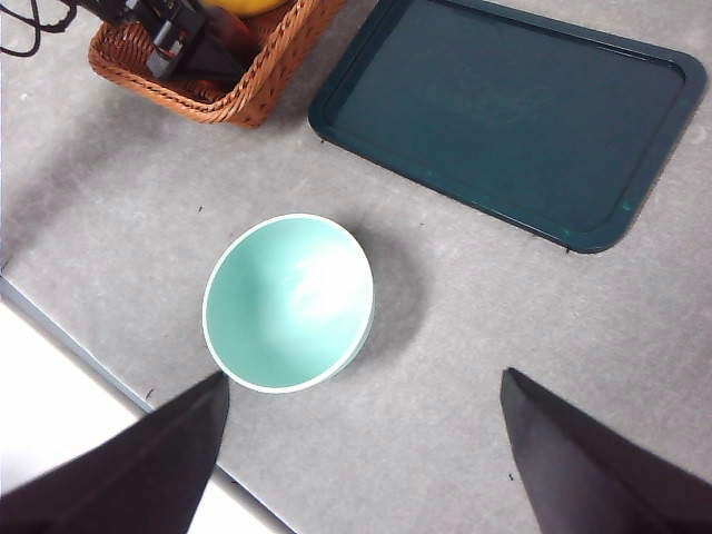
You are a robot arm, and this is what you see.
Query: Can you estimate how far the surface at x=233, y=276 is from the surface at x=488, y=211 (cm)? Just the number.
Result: 19.3
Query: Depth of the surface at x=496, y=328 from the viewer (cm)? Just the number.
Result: 33.7
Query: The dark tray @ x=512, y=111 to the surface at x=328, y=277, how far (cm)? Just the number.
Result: 18.7
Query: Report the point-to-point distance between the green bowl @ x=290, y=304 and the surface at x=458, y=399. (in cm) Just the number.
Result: 14.4
